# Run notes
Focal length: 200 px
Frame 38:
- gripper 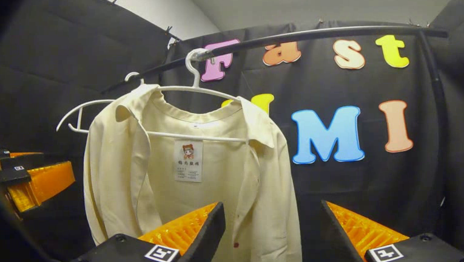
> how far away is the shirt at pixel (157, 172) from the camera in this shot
0.342 m.
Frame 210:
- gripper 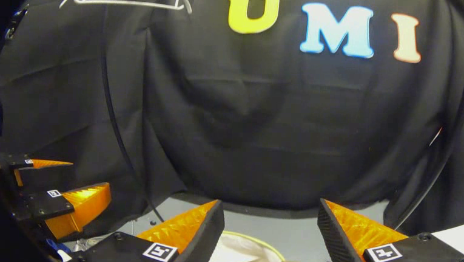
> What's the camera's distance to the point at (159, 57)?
0.982 m.
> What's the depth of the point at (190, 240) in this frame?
0.094 m.
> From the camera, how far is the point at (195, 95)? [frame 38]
1.181 m.
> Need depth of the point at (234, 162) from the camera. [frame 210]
1.017 m.
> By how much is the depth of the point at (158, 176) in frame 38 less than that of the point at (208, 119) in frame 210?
0.640 m.
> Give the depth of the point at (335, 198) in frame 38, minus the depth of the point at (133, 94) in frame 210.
-0.237 m.
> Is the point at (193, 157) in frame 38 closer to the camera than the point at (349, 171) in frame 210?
Yes.
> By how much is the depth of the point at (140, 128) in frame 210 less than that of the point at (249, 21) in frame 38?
1.478 m.
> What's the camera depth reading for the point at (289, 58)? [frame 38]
1.016 m.
